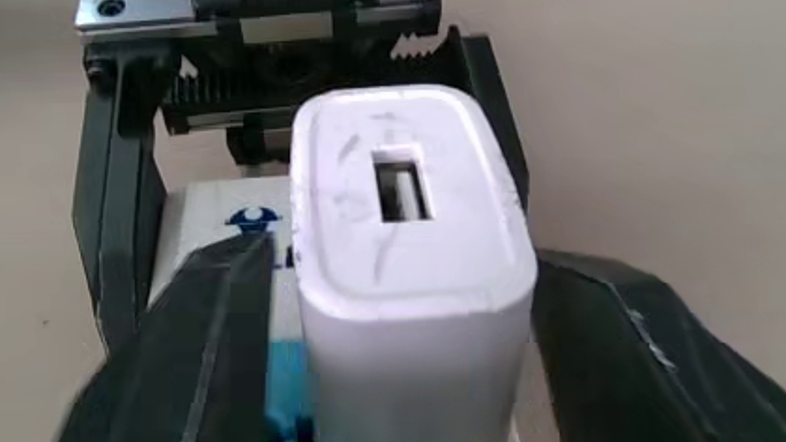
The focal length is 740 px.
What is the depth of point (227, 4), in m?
0.15
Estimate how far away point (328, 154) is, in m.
0.09
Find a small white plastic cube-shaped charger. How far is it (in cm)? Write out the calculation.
Pixel: (410, 334)
Opposite edges: (305, 333), (530, 308)
Size in the image = sqrt((530 - 305)**2 + (333 - 308)**2) = 226 px
Actual size ~ 2.5 cm
Depth = focal length * actual size / size in the image = 740 * 2.5 / 226 = 8.2 cm
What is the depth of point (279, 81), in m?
0.17
